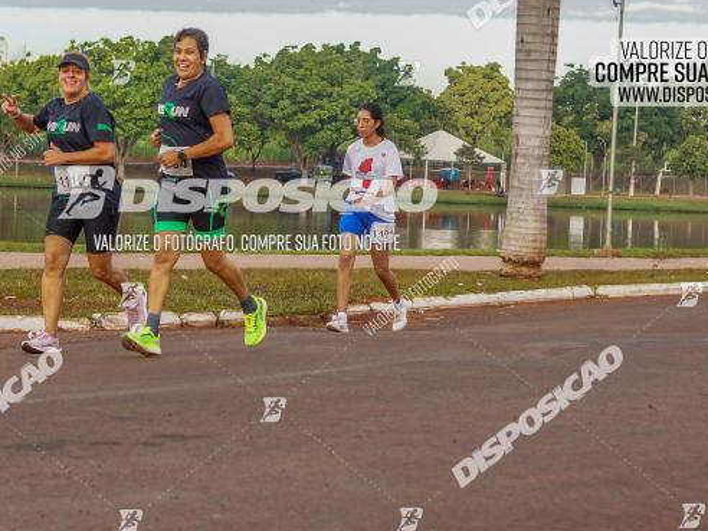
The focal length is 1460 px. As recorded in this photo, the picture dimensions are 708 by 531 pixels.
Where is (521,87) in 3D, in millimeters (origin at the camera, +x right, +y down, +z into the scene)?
(2178, -2323, 19107)

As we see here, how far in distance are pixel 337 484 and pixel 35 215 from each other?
40.9 meters

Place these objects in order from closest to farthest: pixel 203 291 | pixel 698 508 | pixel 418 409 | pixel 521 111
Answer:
pixel 698 508 < pixel 418 409 < pixel 203 291 < pixel 521 111

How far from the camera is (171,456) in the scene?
691 centimetres

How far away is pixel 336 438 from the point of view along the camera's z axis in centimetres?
756

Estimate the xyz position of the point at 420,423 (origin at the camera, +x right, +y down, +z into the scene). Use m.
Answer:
(0.37, 0.87, 8.09)

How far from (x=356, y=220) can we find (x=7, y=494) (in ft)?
25.8

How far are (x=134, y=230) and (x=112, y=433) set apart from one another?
31.2 m

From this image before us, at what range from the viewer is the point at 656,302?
60.1 feet

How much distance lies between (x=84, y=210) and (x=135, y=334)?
993mm

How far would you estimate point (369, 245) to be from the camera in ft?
45.5

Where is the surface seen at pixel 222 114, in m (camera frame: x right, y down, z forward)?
(-0.96, -1.10, 10.61)

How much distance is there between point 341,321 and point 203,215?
3.08 metres

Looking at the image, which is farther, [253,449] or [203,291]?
[203,291]

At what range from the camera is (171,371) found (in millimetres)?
10024

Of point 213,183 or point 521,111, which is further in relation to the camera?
point 521,111

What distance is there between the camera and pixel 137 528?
5.56 metres

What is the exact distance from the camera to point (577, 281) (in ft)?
64.6

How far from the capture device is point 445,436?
304 inches

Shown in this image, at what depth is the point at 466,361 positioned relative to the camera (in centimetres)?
1093

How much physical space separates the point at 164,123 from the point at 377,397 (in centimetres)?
309

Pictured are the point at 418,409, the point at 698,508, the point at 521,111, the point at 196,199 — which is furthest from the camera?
the point at 521,111

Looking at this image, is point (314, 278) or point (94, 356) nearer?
point (94, 356)
